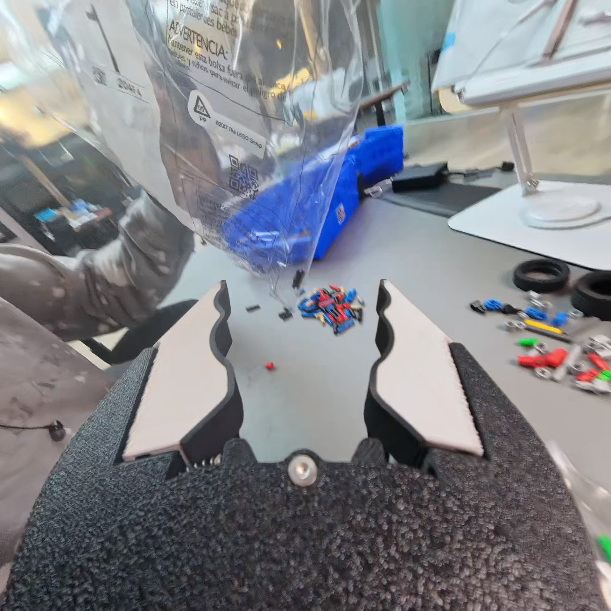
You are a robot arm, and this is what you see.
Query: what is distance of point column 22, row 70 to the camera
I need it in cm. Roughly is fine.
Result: Around 77 cm.
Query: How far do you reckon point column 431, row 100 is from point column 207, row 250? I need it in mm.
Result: Looks like 5953 mm.
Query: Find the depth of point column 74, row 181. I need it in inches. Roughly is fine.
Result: Looks like 195 in.
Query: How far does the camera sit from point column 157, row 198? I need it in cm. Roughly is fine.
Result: Roughly 15 cm.
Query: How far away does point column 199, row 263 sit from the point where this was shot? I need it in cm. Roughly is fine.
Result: The camera is 74 cm from point column 199, row 263.
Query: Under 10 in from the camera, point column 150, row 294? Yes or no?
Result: No
